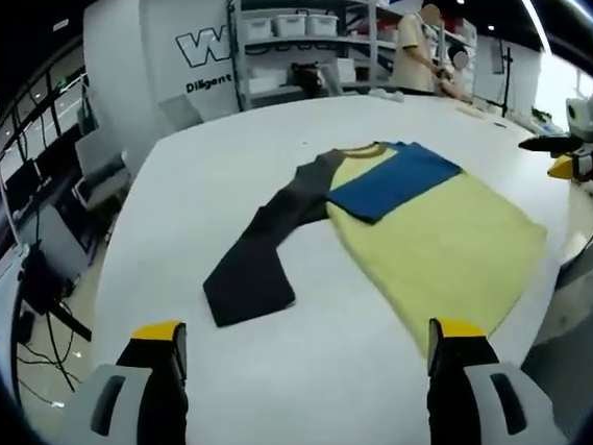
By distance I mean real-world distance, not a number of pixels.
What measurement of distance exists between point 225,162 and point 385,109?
0.71 meters

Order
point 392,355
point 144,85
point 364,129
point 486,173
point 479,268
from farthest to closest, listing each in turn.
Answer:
1. point 144,85
2. point 364,129
3. point 486,173
4. point 479,268
5. point 392,355

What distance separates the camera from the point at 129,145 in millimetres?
1692

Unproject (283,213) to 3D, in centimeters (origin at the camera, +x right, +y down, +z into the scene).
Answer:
(-1.7, -1.3, 30.4)

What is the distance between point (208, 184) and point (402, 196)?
358 mm

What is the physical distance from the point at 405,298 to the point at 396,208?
0.488 ft

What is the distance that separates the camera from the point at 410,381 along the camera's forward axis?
0.433 ft

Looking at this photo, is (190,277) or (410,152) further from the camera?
(410,152)

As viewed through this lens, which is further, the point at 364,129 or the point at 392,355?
the point at 364,129

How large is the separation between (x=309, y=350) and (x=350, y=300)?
6.5 centimetres

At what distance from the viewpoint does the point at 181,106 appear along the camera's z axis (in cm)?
157.7

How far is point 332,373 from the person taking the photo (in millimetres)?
152

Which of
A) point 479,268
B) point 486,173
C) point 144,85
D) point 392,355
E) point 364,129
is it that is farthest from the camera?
point 144,85

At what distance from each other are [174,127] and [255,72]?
104.9 cm

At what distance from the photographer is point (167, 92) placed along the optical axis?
181.6 cm

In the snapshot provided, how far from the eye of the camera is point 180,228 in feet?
1.05

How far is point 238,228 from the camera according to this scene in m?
0.31

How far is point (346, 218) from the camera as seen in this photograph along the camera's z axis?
0.29m

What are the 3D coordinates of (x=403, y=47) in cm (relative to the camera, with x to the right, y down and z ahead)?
(77.8, -132.5, 111.8)

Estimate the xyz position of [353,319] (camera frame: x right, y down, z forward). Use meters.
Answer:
(0.053, 0.091, 0.189)

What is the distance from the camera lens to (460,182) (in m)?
0.34

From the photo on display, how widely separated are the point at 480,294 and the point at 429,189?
0.695ft
